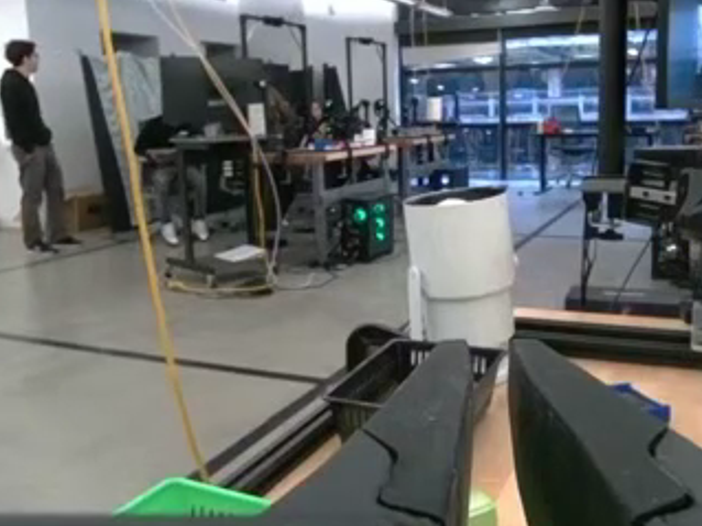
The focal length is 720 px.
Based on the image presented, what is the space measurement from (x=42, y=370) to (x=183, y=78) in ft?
7.18

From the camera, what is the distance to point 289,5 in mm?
5627

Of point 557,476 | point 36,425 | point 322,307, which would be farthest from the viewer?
point 322,307

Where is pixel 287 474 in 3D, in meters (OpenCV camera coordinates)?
(-0.047, 0.159, 0.550)

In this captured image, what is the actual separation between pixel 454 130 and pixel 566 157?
85.7 centimetres

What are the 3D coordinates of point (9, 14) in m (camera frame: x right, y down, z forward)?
(-2.688, -1.976, 5.827)

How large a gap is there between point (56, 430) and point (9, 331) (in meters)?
1.33

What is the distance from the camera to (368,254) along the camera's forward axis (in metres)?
4.94

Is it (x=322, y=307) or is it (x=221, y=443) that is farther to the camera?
(x=322, y=307)

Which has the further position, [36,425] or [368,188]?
[368,188]

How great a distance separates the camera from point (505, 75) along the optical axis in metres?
5.14

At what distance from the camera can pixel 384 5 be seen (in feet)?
18.05

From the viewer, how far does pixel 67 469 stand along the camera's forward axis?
2.30m

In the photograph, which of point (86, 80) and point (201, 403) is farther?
point (86, 80)

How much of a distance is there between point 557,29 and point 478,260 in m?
4.95

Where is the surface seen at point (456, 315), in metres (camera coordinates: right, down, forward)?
(0.103, 0.050, 0.682)

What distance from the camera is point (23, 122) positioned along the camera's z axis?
16.602 feet

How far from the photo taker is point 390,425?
7.6cm

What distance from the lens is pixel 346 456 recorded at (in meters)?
0.07

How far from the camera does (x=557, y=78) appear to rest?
5.07m

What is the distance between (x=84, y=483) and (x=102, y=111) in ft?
13.45

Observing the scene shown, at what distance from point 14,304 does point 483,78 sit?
3446 mm

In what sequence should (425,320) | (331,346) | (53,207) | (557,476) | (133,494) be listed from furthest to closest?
(53,207) > (331,346) > (133,494) > (425,320) > (557,476)
